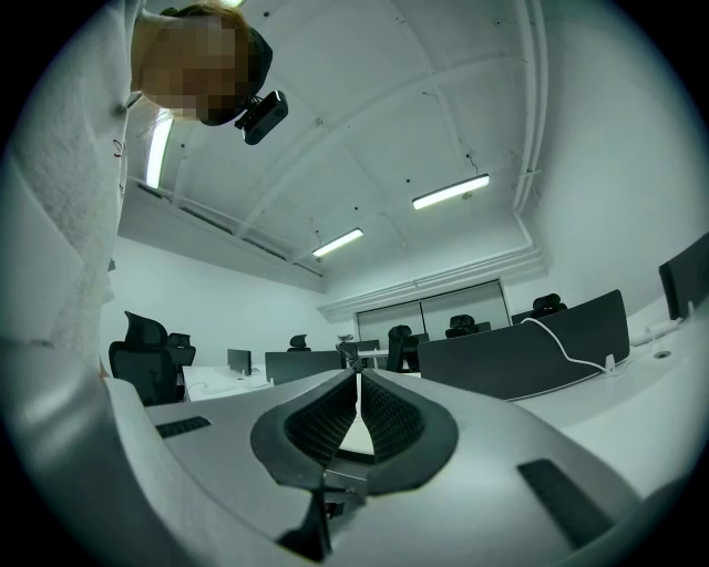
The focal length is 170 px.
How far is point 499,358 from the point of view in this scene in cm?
40.1

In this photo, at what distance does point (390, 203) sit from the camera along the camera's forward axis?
8.782 ft

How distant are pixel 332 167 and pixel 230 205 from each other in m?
1.945

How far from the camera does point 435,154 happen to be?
1962mm

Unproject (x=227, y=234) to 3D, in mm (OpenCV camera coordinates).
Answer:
(-2482, -934, 2699)

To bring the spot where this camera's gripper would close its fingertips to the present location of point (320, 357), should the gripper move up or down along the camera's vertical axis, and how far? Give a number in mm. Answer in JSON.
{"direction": "down", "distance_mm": 326}

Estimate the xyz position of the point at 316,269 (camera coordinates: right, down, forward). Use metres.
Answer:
(-1.081, -0.349, 4.427)

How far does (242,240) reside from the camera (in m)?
2.939

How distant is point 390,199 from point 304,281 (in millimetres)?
2687

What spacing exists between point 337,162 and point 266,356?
2.505 meters

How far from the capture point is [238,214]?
2.622 metres

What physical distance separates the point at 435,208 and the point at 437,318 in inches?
85.45

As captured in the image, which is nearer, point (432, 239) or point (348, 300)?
point (432, 239)

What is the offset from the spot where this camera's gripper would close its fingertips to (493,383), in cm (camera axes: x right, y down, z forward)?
(43.8, 26.6, 28.4)

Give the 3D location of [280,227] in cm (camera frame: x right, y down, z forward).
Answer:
(-152.1, -110.9, 311.5)

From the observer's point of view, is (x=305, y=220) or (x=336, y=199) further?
(x=305, y=220)

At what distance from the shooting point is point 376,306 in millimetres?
3941

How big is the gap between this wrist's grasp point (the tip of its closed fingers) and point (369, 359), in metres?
3.625

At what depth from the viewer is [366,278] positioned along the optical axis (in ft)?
12.777

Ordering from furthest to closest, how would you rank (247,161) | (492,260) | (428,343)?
(492,260) > (247,161) > (428,343)

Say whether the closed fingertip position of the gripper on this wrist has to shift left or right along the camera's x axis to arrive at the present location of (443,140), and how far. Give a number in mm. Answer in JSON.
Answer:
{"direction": "right", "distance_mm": 1216}

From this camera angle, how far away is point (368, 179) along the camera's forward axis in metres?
2.330

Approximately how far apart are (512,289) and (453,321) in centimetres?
149.1

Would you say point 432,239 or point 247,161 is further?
point 432,239

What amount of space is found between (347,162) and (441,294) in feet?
9.859

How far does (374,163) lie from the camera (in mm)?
2140

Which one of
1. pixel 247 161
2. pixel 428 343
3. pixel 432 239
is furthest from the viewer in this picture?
pixel 432 239
